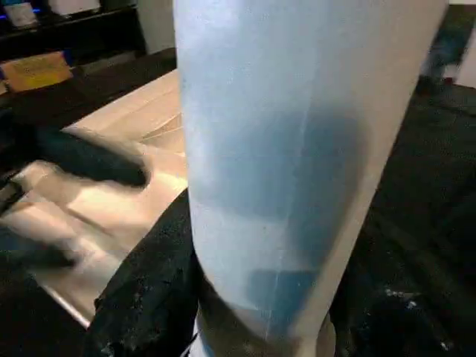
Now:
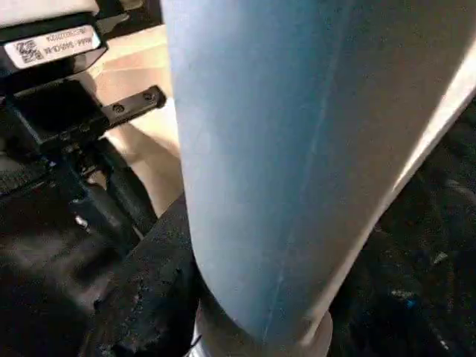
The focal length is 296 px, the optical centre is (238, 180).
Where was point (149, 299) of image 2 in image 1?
on the gripper
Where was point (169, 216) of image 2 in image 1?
on the gripper
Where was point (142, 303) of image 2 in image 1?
on the gripper
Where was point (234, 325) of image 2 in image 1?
on the gripper
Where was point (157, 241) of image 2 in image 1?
on the gripper
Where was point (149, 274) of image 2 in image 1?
on the gripper
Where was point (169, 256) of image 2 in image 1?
on the gripper
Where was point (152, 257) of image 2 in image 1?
on the gripper
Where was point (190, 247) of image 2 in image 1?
on the gripper
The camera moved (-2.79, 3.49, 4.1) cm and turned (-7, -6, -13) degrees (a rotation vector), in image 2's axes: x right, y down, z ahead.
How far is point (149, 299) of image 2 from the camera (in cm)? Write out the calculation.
Same point in image 1: it moves with the camera, so can't triangulate
Estimated depth ~ 6.2 cm
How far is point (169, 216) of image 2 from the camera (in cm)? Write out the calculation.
Same point in image 1: it moves with the camera, so can't triangulate
Estimated depth ~ 8.2 cm
